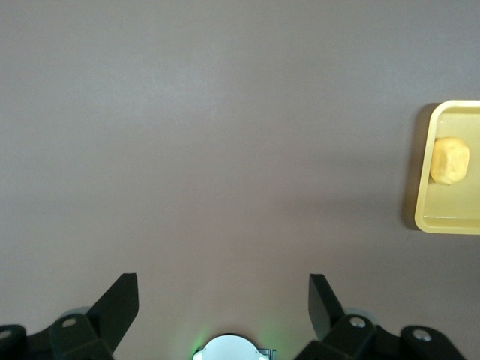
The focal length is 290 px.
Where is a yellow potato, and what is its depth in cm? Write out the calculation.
Location: (451, 155)
Opposite edges: (446, 184), (453, 137)
Size in pixels = √((453 - 446)² + (184 - 137)²) = 48 px
Physical size ≈ 9.0 cm
Depth = focal length × physical size / size in pixels = 290 × 9.0 / 48 = 54.4 cm
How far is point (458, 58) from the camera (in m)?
0.537
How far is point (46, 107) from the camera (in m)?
0.607
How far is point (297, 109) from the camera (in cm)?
57.7
